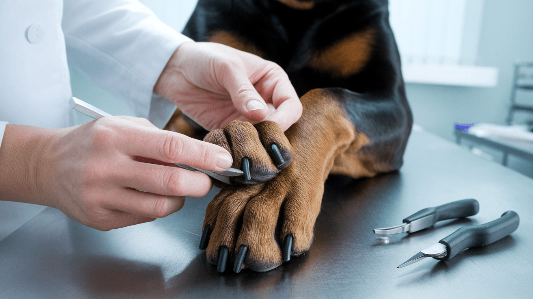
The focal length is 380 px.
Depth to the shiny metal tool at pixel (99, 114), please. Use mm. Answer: Approximately 277 mm.
